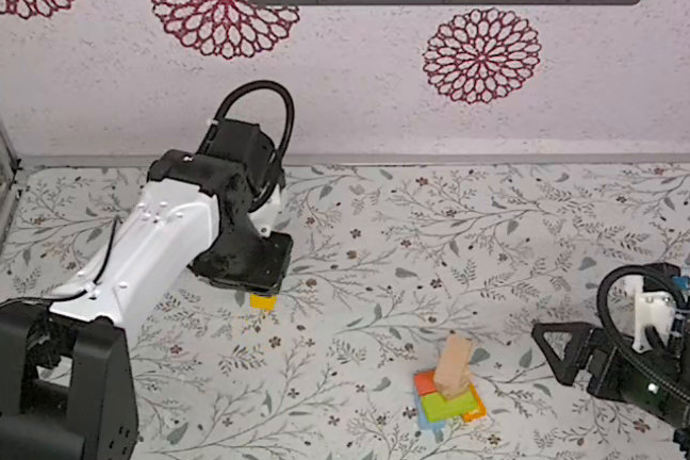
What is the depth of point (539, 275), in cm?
110.6
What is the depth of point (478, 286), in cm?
108.9
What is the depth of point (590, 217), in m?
1.173
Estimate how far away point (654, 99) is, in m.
1.218
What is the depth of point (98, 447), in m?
0.537
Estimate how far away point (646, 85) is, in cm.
118.8
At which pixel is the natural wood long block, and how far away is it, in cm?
(453, 372), 89.0 cm
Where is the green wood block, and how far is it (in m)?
(438, 408), 0.947 m
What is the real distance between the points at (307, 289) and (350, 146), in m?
0.295
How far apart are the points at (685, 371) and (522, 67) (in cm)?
58.8
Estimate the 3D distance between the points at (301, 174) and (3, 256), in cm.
45.2
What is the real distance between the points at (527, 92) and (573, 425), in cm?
51.2
